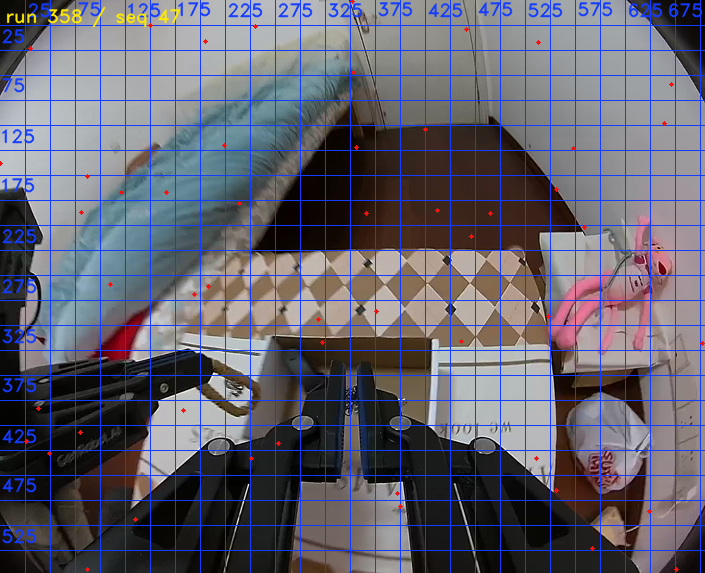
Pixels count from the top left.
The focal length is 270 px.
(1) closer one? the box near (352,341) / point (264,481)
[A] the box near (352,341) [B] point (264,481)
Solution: B
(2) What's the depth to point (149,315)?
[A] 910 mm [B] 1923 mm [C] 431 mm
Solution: C
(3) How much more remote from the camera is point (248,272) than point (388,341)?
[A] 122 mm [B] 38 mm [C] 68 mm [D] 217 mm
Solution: D
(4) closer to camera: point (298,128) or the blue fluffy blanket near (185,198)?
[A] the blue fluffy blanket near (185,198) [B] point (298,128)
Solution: A
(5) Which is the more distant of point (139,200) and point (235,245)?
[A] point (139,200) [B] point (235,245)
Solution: A
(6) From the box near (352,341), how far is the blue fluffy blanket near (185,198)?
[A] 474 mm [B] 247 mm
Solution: A
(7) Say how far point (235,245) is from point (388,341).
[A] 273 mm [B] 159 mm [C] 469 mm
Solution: C
